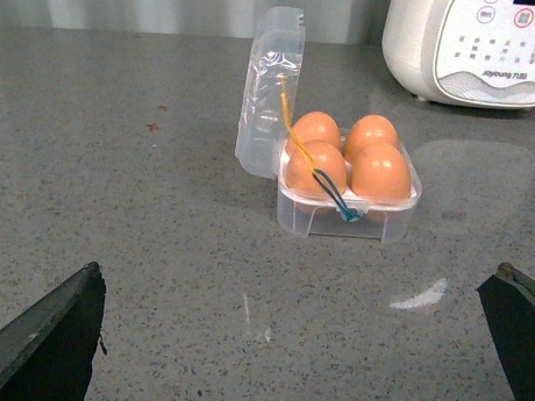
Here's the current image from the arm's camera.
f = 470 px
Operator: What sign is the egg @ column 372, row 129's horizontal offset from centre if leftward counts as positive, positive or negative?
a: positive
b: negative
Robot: b
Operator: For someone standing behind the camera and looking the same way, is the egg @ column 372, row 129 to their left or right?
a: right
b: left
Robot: a
